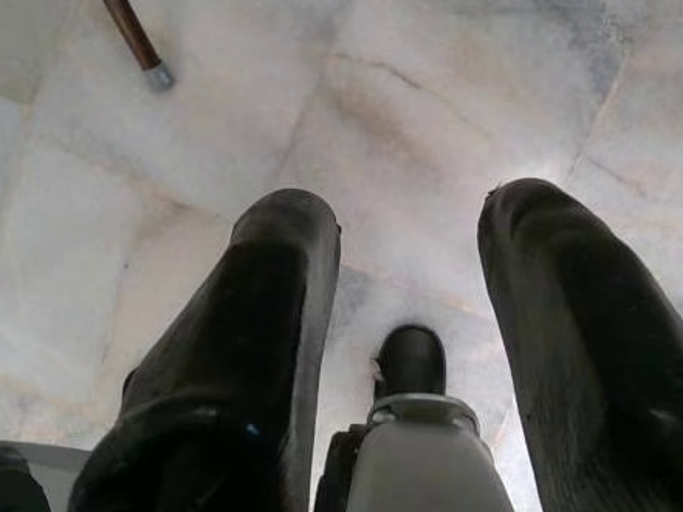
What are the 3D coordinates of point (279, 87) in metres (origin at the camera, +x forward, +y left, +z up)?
(0.665, 0.063, 0.176)

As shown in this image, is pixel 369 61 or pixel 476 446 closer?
pixel 476 446

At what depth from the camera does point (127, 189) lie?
0.687 m

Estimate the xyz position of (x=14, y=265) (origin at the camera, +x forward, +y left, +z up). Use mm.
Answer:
(706, 353, -11)

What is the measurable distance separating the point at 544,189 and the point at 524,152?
57.2 cm

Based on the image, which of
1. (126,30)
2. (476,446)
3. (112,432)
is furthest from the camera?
(126,30)

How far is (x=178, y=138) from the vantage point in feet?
2.226

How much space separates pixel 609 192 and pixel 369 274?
0.862ft

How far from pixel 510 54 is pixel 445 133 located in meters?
0.105

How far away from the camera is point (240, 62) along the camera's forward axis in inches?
26.38

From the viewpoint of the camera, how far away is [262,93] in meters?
0.667

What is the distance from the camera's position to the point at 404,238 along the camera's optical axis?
25.66 inches

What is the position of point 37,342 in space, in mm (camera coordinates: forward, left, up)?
(704, 329, -95)

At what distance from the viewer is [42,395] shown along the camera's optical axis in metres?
0.705

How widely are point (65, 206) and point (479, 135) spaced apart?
1.468ft

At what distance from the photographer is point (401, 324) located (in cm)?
65.4

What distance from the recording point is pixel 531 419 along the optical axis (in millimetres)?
94

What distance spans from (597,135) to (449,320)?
24.5 cm

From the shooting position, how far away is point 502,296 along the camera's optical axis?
95 mm

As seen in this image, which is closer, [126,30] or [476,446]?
[476,446]

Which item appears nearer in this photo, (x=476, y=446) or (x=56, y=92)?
(x=476, y=446)

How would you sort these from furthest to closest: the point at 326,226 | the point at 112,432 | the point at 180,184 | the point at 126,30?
the point at 180,184, the point at 126,30, the point at 326,226, the point at 112,432

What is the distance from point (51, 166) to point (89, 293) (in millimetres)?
142
